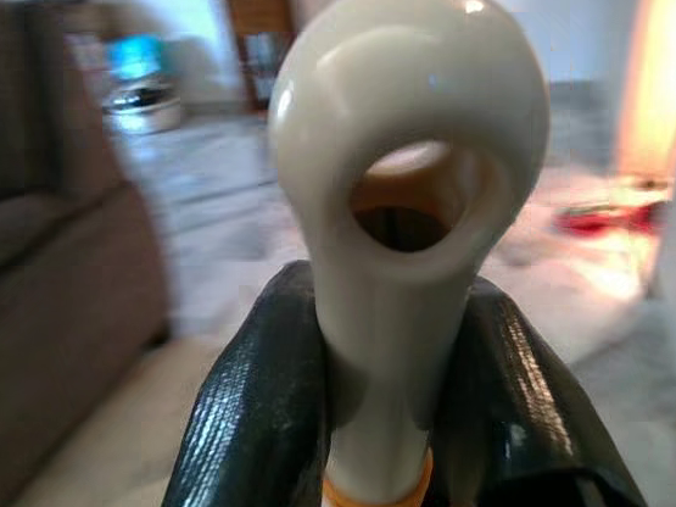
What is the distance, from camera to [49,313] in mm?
877

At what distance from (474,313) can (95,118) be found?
1.027m

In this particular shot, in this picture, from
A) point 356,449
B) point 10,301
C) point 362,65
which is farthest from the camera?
point 10,301

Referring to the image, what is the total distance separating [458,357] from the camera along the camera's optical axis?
0.235ft

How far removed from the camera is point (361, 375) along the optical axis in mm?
72

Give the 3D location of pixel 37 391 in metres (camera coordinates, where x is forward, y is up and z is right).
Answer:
(0.881, -0.244, -0.531)

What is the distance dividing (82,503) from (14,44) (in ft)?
2.716

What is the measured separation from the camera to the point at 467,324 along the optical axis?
73mm

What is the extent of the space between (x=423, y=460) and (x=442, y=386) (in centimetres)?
2.8

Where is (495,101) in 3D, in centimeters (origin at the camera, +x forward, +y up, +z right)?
(6.6, 2.0, 2.1)

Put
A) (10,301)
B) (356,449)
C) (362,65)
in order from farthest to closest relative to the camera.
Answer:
1. (10,301)
2. (356,449)
3. (362,65)

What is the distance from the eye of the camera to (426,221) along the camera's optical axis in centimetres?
6.5

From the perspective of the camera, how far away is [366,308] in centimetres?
6.2

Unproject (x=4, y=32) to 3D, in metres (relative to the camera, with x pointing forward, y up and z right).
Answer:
(0.810, 0.364, -0.548)

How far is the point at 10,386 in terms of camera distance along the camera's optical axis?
2.767 ft

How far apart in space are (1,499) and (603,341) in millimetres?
1207

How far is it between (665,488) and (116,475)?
987 mm

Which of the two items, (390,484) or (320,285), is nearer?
(320,285)

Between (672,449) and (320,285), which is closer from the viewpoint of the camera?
(320,285)

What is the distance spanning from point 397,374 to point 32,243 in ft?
3.103

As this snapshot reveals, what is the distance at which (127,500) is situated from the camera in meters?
0.924

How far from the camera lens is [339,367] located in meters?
0.073

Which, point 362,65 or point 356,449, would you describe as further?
point 356,449
